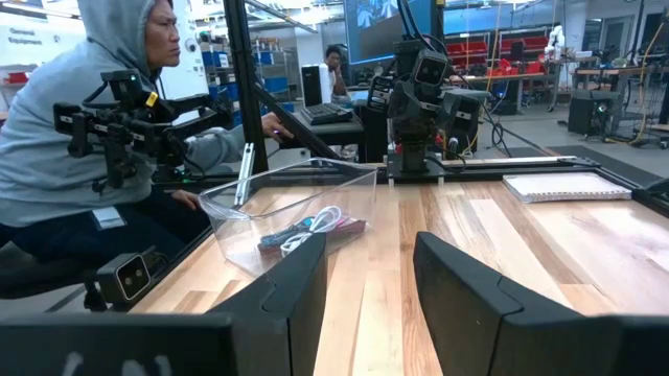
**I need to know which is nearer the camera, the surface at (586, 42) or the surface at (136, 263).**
The surface at (136, 263)

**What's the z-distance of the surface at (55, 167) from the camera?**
71.6 cm

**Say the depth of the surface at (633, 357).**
3.5 cm

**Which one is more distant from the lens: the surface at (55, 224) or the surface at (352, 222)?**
The surface at (55, 224)

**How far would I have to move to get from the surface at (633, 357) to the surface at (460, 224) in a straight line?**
54.7 cm

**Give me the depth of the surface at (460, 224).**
55.4 cm

